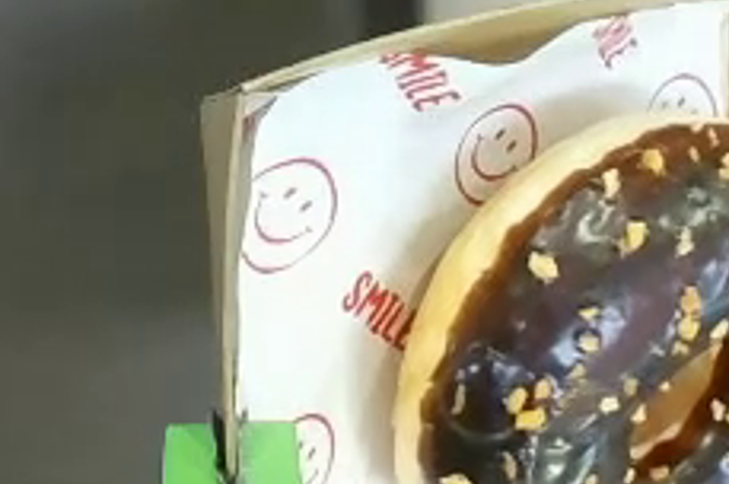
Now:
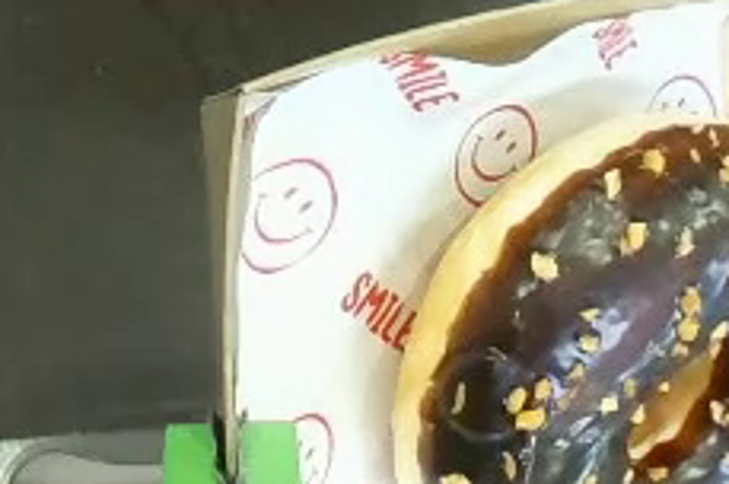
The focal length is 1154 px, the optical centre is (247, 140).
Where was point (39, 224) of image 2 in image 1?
out of view
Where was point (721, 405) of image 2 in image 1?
moved
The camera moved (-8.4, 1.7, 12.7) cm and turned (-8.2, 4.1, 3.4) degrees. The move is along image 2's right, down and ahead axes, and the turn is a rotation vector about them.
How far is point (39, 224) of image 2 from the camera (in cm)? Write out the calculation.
In image 1: out of view, so can't triangulate
Depth: about 28.6 cm
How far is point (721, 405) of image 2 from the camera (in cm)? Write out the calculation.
In image 1: it moved, so can't triangulate
Depth: about 17.1 cm
